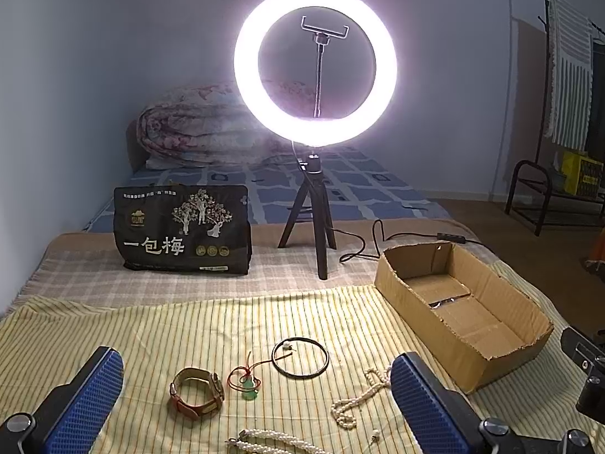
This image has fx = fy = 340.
With the least rotation, the arm should get the brown leather watch off the edge of the image. Should the camera yaw left or right? Return JSON. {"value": "right"}
If you cut the photo in half but wanted to keep the brown leather watch, which half would you keep, left or right? Return JSON. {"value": "left"}
At the same range, which of the black bag located at (179, 228) or the brown leather watch would return more points to a depth camera? Return JSON. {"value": "the black bag"}
Which way should the gripper drift, left or right, to steer clear of the black bag located at (179, 228)? Return JSON. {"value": "right"}
If the cardboard box located at (472, 318) were slid sideways to the nearer side edge of the photo, which edge would it reach, left or right? Return JSON. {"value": "right"}
